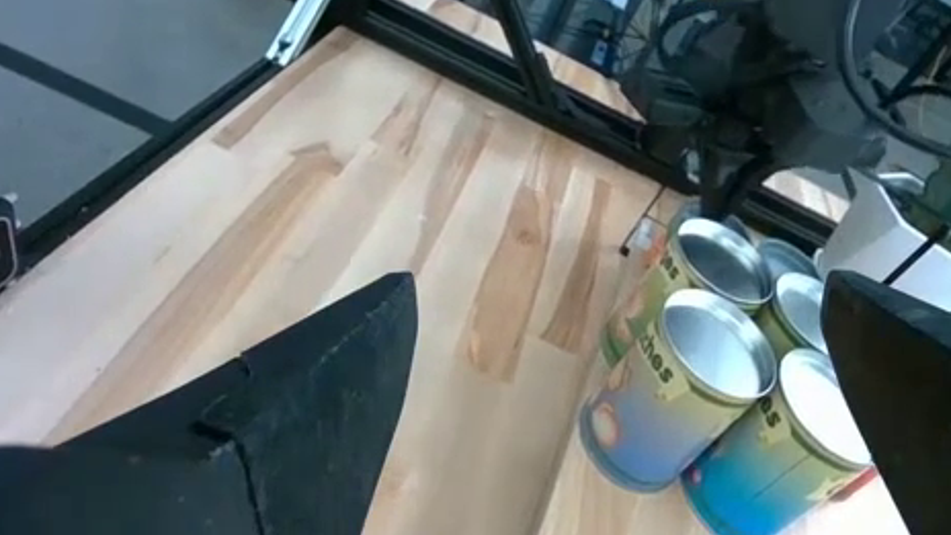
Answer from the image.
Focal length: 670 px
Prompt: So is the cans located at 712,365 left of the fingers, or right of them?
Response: right

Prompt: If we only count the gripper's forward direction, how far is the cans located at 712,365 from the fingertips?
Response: 18 centimetres

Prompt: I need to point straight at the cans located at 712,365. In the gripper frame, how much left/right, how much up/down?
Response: 6 centimetres right; 14 centimetres down

